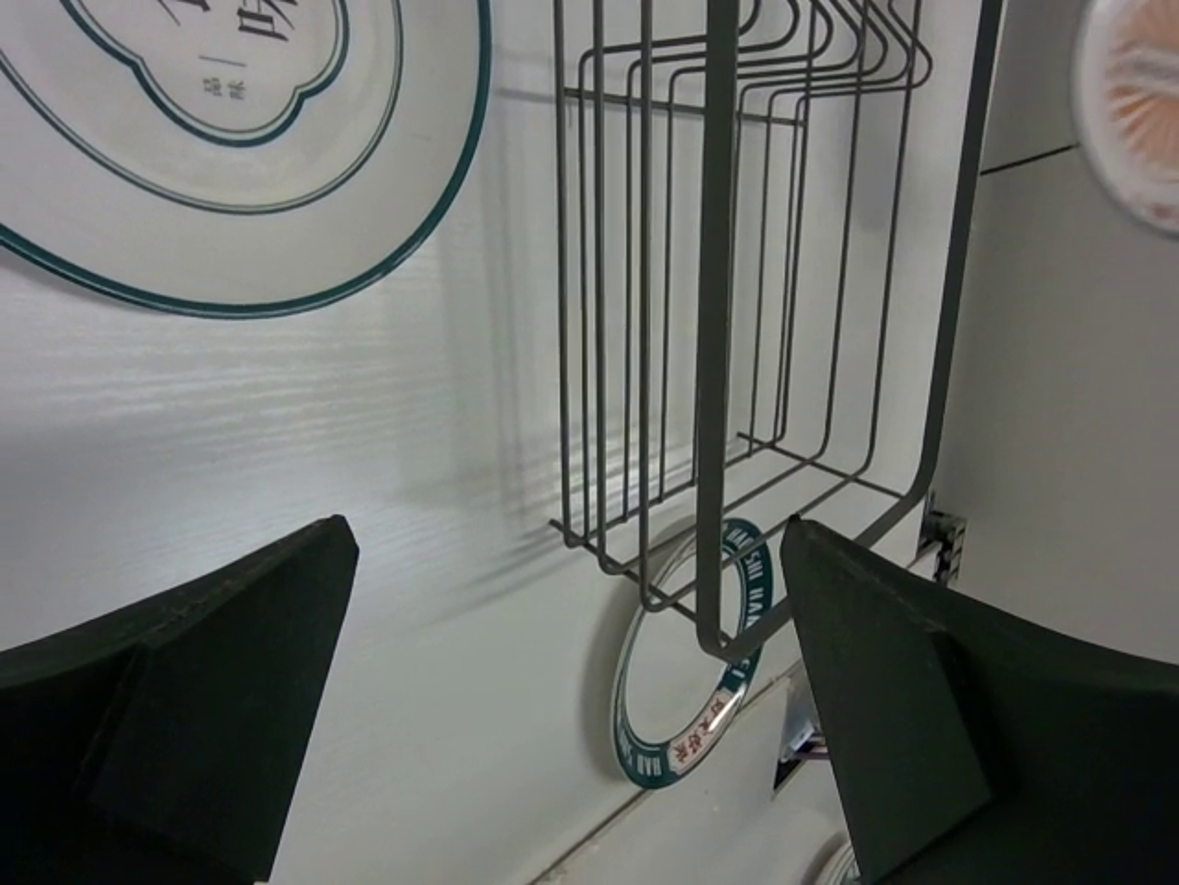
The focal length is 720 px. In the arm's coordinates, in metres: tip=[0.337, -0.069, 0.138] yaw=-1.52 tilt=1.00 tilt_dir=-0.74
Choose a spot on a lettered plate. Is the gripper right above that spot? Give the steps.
Lettered plate: pixel (214, 157)
Where the gripper would land: (272, 439)
Error right in the image: about -0.011 m
Error up in the image: about 0.086 m
Image right, in the arm's axes = (cos(yaw), sin(yaw)) = (cos(-1.52), sin(-1.52)) = (0.051, -0.999)
Image up, in the arm's axes = (-sin(yaw), cos(yaw)) = (0.999, 0.051)
Move = error right * image right + error up * image up = -0.011 * (0.051, -0.999) + 0.086 * (0.999, 0.051) = (0.085, 0.015) m
Goal = tip + move = (0.337, -0.069) + (0.085, 0.015) = (0.422, -0.054) m
Distance to move = sqrt(0.085^2 + 0.015^2) = 0.086 m
Lined up (within 0.02 m)? 0.086 >= 0.02, so no
